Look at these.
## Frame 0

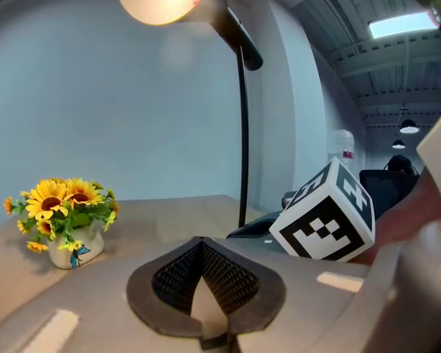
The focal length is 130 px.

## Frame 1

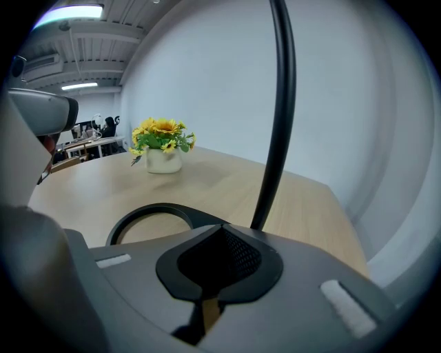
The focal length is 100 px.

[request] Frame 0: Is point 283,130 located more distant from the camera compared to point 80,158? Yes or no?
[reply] Yes
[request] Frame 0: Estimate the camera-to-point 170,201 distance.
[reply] 23.8 inches
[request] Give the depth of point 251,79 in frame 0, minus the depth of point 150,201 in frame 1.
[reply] 23.7 inches
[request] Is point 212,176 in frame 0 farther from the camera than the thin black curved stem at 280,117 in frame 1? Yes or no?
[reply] Yes
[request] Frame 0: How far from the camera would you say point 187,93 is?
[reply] 24.1 inches
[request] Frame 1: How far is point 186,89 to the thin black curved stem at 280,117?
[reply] 38.0 inches
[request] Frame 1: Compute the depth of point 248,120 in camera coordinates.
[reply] 20.2 inches
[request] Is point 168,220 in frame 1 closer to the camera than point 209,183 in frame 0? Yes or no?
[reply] Yes
